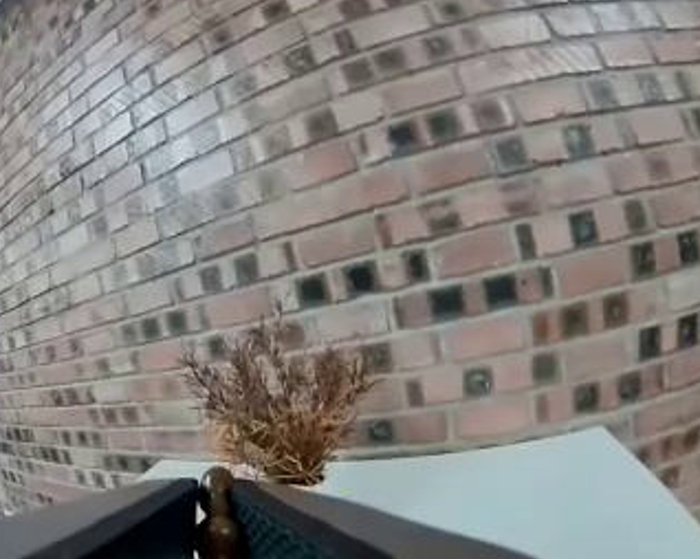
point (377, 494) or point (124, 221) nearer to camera point (377, 494)
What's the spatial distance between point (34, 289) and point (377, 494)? around 88.8 centimetres
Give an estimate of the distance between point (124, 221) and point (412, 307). around 54.4 centimetres
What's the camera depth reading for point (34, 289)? around 57.7 centimetres
